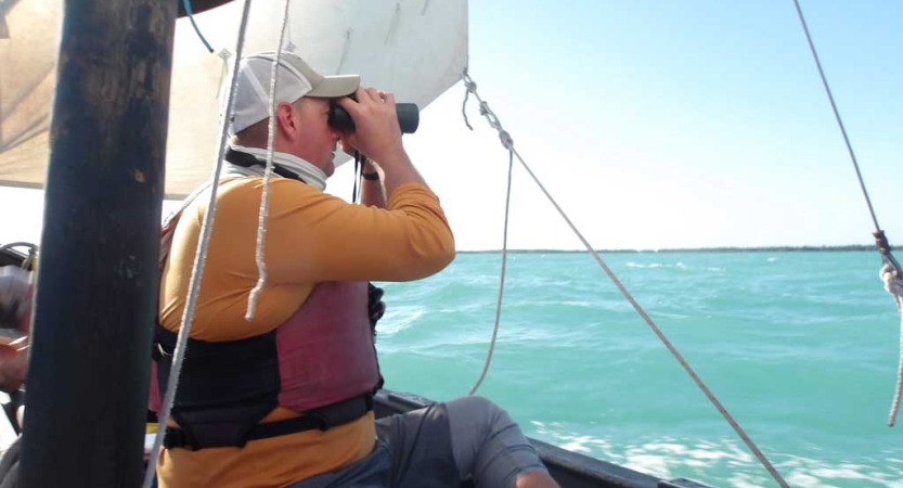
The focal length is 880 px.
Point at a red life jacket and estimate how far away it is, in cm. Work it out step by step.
Pixel: (274, 373)
Opposite edges: (155, 410), (372, 341)
Size in pixels = √((372 − 155)² + (410 − 341)²) = 228 px
Actual size ≈ 43.5 cm
Depth = focal length × actual size / size in pixels = 880 × 43.5 / 228 = 167.9 cm
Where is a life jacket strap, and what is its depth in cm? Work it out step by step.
Pixel: (280, 427)
Opposite edges: (165, 447), (371, 408)
Size in pixels = √((371 − 165)² + (447 − 408)²) = 210 px
Actual size ≈ 40.4 cm
Depth = focal length × actual size / size in pixels = 880 × 40.4 / 210 = 169.3 cm
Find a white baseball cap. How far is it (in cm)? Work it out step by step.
Pixel: (286, 87)
Opposite edges: (234, 95), (359, 76)
Size in pixels = √((359 − 234)² + (95 − 76)²) = 126 px
Actual size ≈ 25.7 cm
Depth = focal length × actual size / size in pixels = 880 × 25.7 / 126 = 179.5 cm
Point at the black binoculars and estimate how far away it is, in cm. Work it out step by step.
Pixel: (401, 108)
Opposite edges: (329, 118), (420, 117)
Size in pixels = √((420 − 329)² + (118 − 117)²) = 91 px
Actual size ≈ 20.0 cm
Depth = focal length × actual size / size in pixels = 880 × 20.0 / 91 = 193.4 cm
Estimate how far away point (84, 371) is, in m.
1.192
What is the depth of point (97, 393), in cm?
120.0
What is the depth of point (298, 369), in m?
1.696
